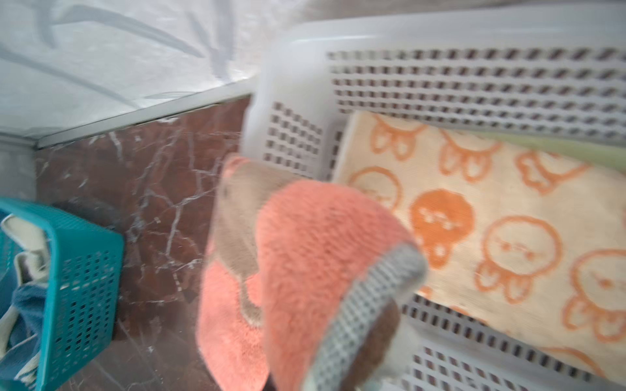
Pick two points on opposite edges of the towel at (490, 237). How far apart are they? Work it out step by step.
True span ≈ 13.5 cm
Edge pixels: (469, 314), (517, 145)
Span in the image = √((517 - 469)² + (314 - 145)²) = 176 px
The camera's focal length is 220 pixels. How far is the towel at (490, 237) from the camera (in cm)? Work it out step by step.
Depth = focal length × true span / span in the image = 220 × 13.5 / 176 = 16.9 cm
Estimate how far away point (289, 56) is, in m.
0.172
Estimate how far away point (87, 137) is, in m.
0.438
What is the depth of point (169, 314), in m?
0.354
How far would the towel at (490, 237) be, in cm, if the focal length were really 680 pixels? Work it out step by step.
Depth = focal length × true span / span in the image = 680 × 13.5 / 176 = 52.2 cm
